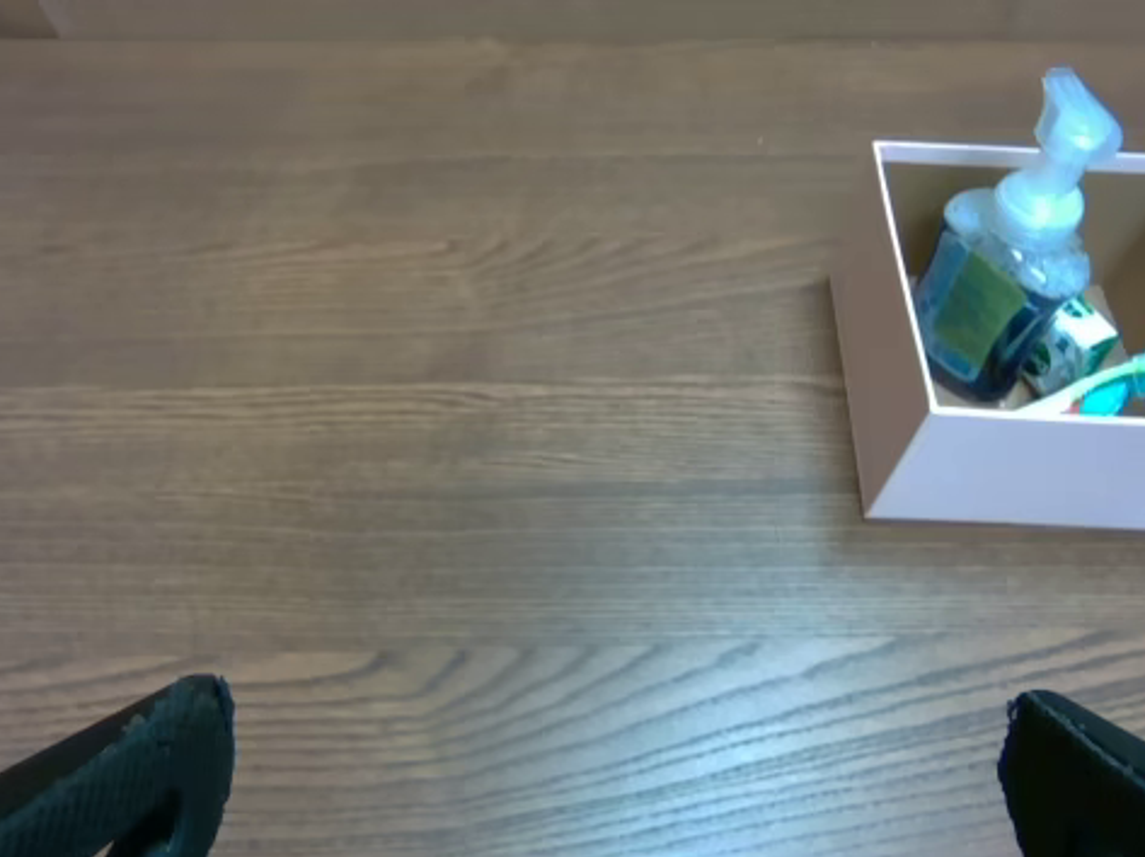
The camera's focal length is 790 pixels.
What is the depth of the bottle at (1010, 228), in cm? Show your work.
True size: about 7.8 cm
Endpoints: (962, 193), (1086, 285)
Apparent size = sqrt((1086 - 962)^2 + (285 - 193)^2) = 154 px
Depth = focal length * true size / apparent size = 790 * 7.8 / 154 = 40.0 cm
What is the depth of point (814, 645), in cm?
38.5
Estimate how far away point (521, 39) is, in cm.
66.4
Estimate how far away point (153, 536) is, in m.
0.406
